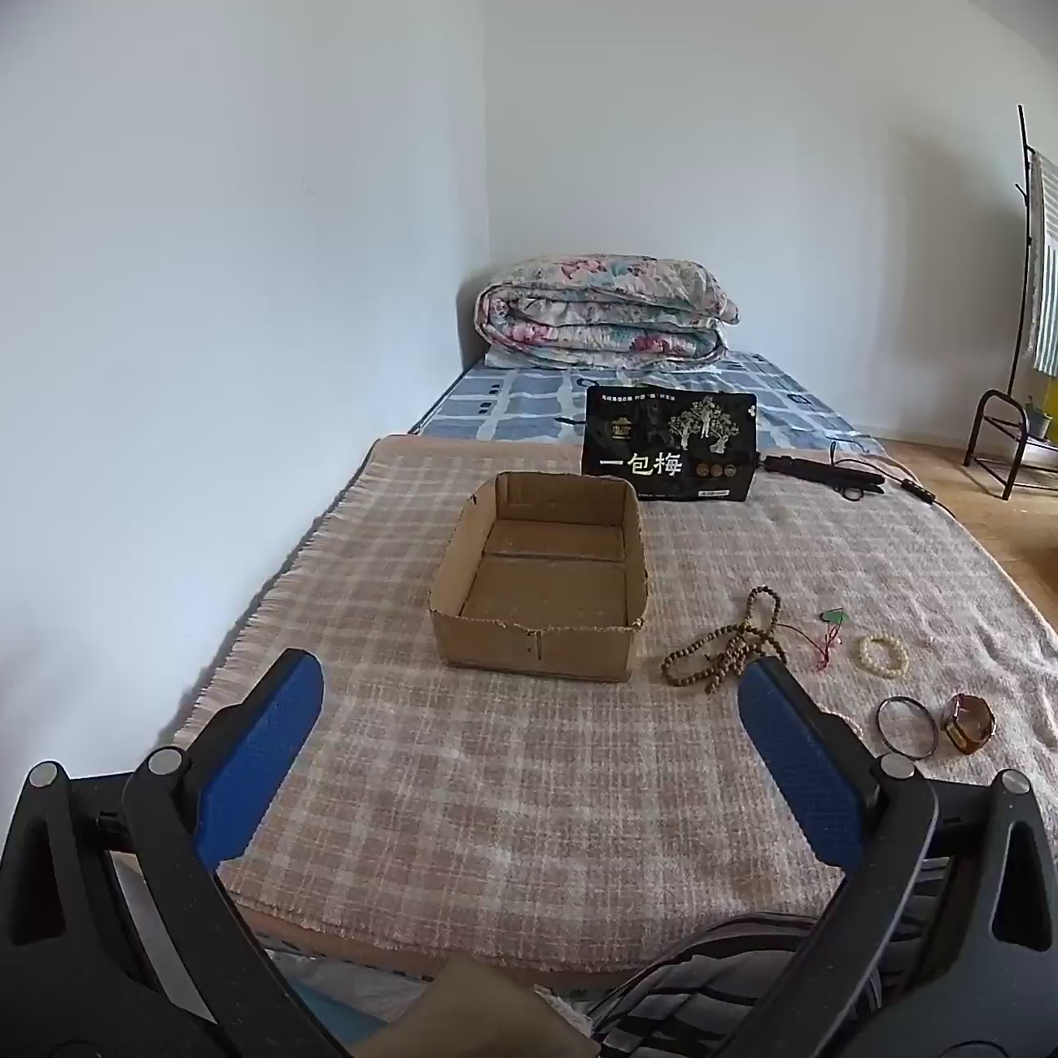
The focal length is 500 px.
Operator: Before I do anything, I need to know how wide the black snack bag is. [m]
Robot: Close to 0.145 m.
Operator: I'm trying to tell which is farther from the camera, the black snack bag or the box seen at [539, 585].
Robot: The farther one is the black snack bag.
